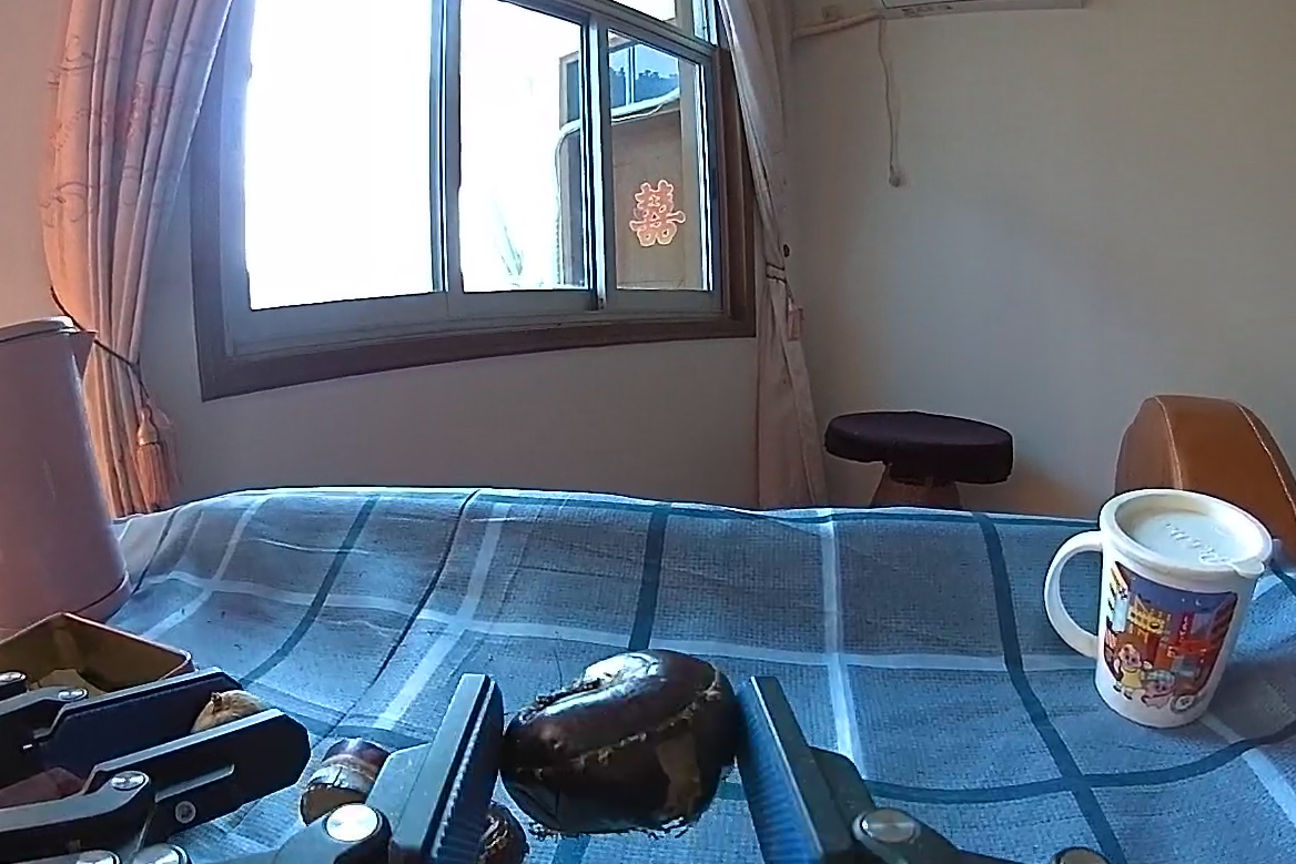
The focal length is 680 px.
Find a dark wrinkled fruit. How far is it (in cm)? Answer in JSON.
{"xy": [634, 746], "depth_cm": 9.8}
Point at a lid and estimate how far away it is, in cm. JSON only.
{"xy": [1188, 530], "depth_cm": 25.3}
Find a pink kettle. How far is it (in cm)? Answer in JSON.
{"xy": [36, 546], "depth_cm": 35.7}
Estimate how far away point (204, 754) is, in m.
0.117
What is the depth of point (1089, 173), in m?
1.617
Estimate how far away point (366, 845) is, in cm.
7.1
